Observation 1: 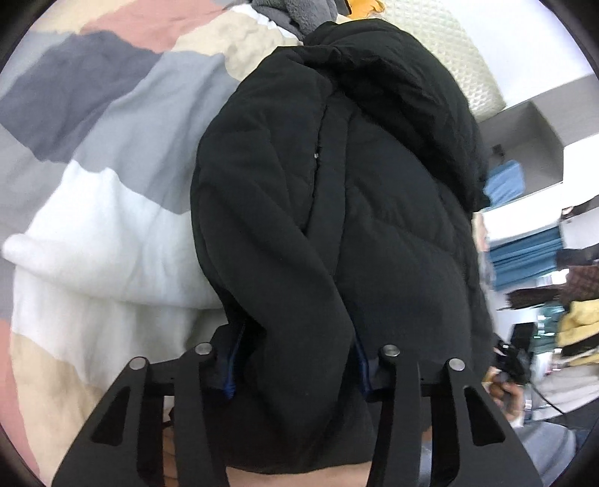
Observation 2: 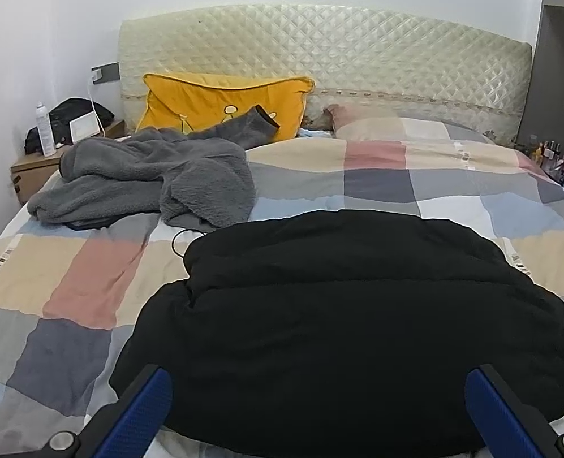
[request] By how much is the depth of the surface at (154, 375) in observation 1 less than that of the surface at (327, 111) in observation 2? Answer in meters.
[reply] 1.234 m
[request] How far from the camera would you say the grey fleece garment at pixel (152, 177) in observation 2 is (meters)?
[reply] 0.782 m
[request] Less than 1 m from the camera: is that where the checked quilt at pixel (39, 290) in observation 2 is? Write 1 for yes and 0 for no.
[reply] 1
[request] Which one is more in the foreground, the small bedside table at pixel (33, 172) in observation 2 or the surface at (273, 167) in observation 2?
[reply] The surface at (273, 167) in observation 2
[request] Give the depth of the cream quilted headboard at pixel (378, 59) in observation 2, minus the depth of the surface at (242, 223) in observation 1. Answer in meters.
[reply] 1.098 m
